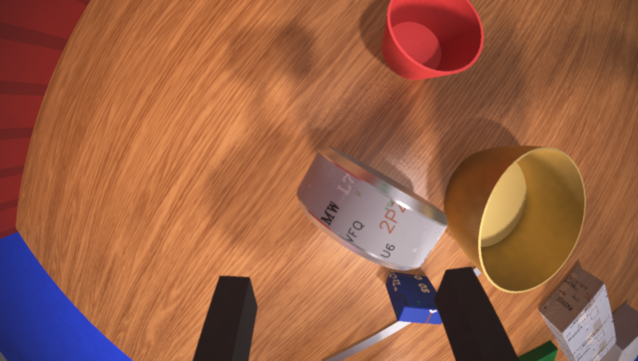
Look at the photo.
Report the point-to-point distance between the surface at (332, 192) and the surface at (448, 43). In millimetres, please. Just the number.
137
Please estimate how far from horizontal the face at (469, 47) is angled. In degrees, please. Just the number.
84
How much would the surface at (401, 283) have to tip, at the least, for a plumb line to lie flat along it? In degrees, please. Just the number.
0
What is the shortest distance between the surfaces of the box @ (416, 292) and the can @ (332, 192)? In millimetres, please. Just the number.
32
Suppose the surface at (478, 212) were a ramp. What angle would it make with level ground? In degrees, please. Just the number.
90
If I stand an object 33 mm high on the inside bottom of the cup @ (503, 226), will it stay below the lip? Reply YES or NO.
YES
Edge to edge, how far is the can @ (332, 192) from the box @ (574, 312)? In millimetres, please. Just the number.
199
